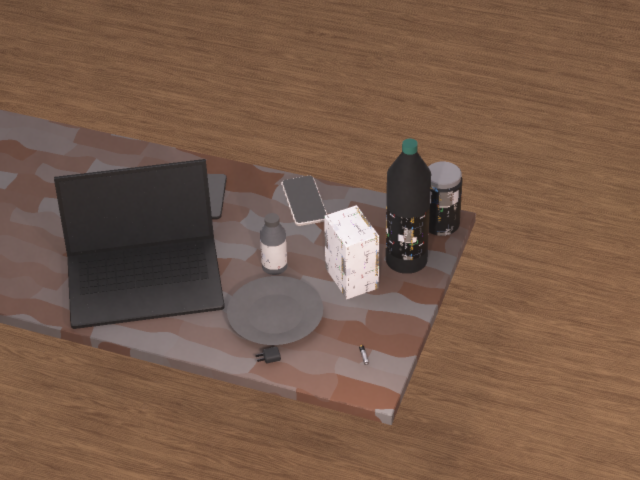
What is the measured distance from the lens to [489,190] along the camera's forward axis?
14.566 feet

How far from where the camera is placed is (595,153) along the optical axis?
456.2 centimetres

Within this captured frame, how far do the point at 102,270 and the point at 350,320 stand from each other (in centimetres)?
53.2

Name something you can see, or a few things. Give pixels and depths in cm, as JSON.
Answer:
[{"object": "plate", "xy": [275, 310], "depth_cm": 286.1}, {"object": "laptop", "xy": [139, 243], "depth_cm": 298.8}]

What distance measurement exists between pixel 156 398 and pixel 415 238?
1.237 m

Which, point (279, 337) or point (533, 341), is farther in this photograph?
point (533, 341)

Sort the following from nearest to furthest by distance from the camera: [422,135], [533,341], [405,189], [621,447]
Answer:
1. [405,189]
2. [621,447]
3. [533,341]
4. [422,135]

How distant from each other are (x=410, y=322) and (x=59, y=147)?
0.968 metres

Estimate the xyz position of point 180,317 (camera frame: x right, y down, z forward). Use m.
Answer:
(-0.281, 0.156, 2.858)

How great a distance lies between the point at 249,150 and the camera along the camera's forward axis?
15.120 ft

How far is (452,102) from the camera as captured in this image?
477.3 cm

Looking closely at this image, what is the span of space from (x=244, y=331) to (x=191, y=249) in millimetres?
269

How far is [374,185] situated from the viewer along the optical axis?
14.660 feet

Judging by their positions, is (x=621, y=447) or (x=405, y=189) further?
(x=621, y=447)

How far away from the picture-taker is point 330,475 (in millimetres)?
3639

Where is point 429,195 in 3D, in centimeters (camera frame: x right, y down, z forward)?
(21.8, -8.9, 282.7)

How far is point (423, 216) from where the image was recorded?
2843mm

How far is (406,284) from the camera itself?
2.914 metres
